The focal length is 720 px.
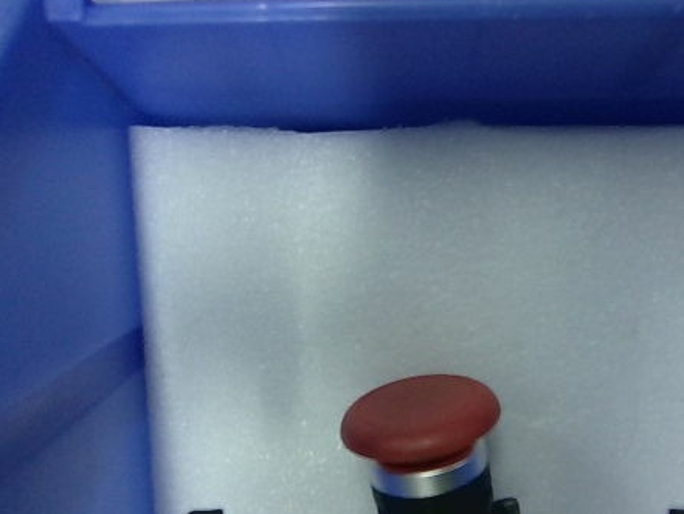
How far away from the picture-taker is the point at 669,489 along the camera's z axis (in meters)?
0.19

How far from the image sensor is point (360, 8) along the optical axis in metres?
0.14

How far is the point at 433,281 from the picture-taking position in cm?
18.7

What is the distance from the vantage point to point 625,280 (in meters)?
0.18

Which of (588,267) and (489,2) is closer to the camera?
(489,2)

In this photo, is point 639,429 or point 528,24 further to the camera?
point 639,429

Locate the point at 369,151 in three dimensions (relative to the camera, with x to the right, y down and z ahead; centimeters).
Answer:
(0.7, -2.7, 18.3)

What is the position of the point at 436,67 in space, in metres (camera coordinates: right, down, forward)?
(0.022, -0.043, 0.163)

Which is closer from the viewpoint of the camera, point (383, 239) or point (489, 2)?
point (489, 2)

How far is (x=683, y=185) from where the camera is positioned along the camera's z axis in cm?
17.8

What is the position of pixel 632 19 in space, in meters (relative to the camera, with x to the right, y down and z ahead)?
(0.059, -0.049, 0.144)

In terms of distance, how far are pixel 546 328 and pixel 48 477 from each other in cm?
12.1

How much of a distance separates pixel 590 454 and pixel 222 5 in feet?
0.47

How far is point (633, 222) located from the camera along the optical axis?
0.18 metres

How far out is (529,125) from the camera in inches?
7.19

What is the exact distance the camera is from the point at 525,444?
191 millimetres

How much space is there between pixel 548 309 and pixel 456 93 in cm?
6.1

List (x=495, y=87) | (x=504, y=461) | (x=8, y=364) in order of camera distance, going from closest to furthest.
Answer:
(x=8, y=364) → (x=495, y=87) → (x=504, y=461)

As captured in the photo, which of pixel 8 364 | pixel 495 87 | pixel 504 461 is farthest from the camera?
pixel 504 461

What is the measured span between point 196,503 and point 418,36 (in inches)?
5.31

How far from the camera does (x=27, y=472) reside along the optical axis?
0.14 m

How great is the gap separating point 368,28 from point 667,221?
0.09 m

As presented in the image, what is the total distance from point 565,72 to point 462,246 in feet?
0.16
